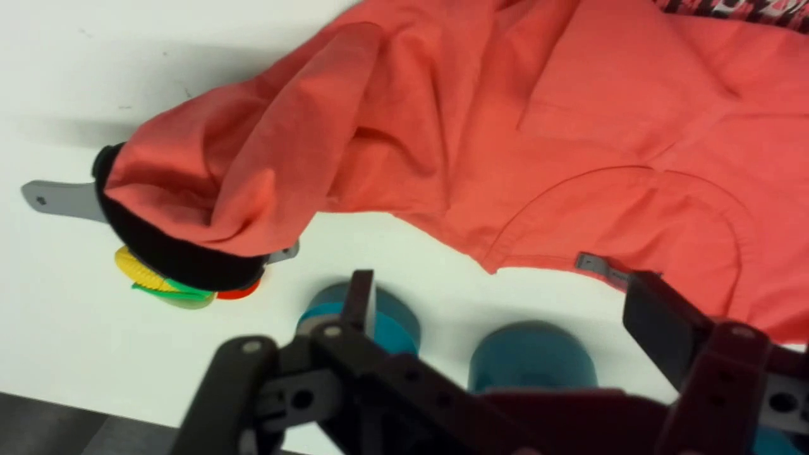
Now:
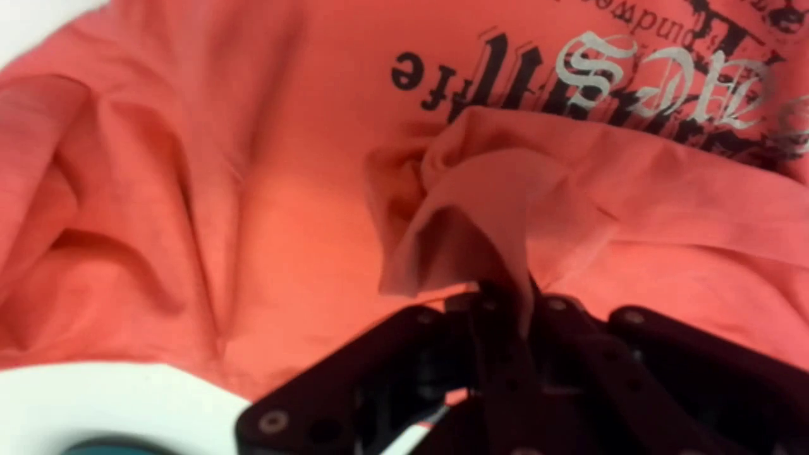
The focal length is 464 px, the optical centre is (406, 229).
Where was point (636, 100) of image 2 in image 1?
[771, 3]
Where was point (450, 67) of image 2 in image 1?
out of view
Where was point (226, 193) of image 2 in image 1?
[467, 92]
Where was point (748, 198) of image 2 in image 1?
out of view
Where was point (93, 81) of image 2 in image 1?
[388, 24]
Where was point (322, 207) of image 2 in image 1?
[525, 101]
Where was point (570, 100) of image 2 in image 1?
[718, 8]
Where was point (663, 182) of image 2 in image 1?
[789, 64]
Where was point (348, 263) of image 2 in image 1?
[538, 143]
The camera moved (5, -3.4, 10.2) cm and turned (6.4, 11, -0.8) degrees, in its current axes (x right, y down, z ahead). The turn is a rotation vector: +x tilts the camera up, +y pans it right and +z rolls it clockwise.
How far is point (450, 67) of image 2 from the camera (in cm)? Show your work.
Match in image 1: out of view, so can't triangulate
Depth: about 15.8 cm
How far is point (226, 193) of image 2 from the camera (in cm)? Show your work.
Match in image 1: (467, 92)
Lens distortion: small
With the camera's turn undone = (467, 92) rotated by (-6.4, -11, 0.8) degrees = (379, 148)
Shift in x = 379 - 226 = 153 px
Pixels from centre = 379 - 406 = -27 px
Depth = (focal length * move right - pixels from centre * move ahead) / shift = (464 * 5 - (-27) * 10.2) / 153 = (2320 - (-275.4)) / 153 = 2595.4 / 153 = 17.0 cm
